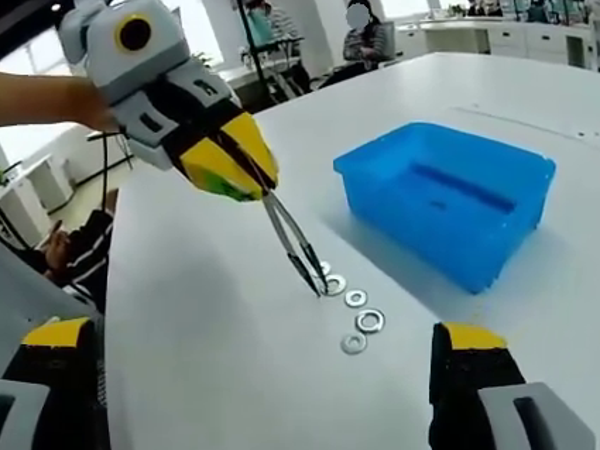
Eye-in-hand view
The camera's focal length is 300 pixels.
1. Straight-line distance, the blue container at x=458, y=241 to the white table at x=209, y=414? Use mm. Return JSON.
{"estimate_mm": 182}
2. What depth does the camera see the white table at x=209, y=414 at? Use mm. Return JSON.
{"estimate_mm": 149}
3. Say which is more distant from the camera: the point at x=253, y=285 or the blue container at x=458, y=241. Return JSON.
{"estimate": "point at x=253, y=285"}
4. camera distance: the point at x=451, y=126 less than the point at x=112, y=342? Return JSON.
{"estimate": false}
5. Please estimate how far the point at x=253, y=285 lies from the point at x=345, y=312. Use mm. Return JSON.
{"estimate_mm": 80}
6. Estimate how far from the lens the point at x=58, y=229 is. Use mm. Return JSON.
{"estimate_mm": 660}
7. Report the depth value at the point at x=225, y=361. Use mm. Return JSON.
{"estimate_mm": 181}
